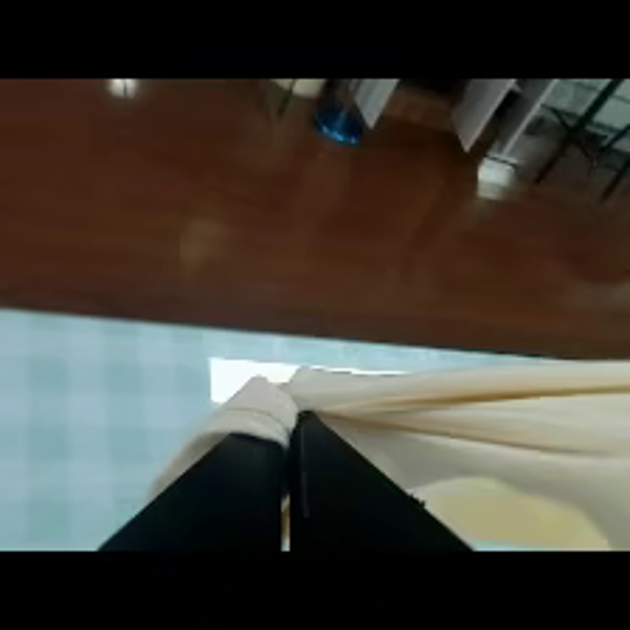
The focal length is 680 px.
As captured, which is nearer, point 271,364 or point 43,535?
point 43,535

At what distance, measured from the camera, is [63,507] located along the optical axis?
620 mm

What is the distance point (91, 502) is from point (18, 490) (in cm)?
6.6

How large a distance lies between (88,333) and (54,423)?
0.397ft

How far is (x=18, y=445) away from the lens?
64.0 cm

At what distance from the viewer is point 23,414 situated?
661 millimetres

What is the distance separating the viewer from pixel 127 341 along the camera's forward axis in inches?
29.91

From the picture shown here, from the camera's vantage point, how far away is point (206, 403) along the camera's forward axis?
2.457 ft

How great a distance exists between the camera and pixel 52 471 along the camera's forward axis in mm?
638

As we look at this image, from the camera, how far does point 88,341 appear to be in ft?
2.439

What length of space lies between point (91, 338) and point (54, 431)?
0.124 m

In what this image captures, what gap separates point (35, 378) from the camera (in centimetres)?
69.1

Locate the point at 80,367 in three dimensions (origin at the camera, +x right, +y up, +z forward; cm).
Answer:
(-22.7, -4.4, 71.9)

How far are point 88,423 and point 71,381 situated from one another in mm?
53

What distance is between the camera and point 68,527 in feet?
2.008

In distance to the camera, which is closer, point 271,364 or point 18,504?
point 18,504

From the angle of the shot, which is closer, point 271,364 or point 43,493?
point 43,493

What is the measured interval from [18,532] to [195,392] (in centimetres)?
23.4

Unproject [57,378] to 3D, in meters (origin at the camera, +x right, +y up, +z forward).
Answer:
(-0.244, -0.054, 0.700)

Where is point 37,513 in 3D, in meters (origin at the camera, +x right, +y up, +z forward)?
(-0.230, -0.169, 0.609)

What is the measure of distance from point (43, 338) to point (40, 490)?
0.578 feet
